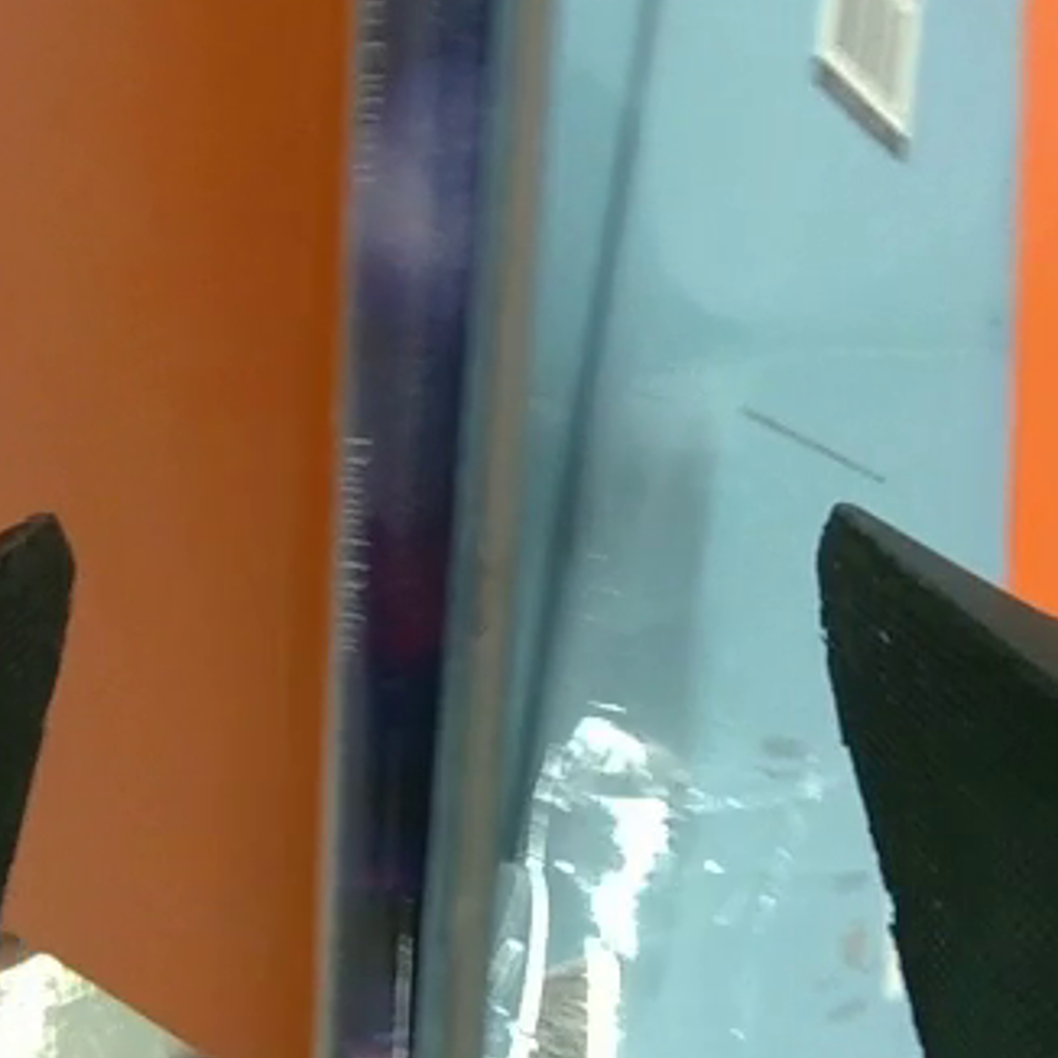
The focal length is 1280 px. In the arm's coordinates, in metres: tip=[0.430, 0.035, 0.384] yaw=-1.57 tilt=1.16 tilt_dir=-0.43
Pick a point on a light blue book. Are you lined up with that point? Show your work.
Light blue book: pixel (767, 24)
Going straight down, the gripper lands at: (369, 530)
Error right in the picture ~ 0.061 m
Error up in the picture ~ 0.076 m
Picture right, in the arm's axes = (cos(yaw), sin(yaw)) = (cos(-1.57), sin(-1.57)) = (0.001, -1.000)
Picture up, in the arm's axes = (-sin(yaw), cos(yaw)) = (1.000, 0.001)
Move = error right * picture right + error up * picture up = 0.061 * (0.001, -1.000) + 0.076 * (1.000, 0.001) = (0.076, -0.061) m
New position = tip + move = (0.430, 0.035) + (0.076, -0.061) = (0.506, -0.026) m
Distance to move = sqrt(0.076**2 + (-0.061)**2) = 0.097 m
Lined up (within 0.02 m)? 0.097 >= 0.02, so no
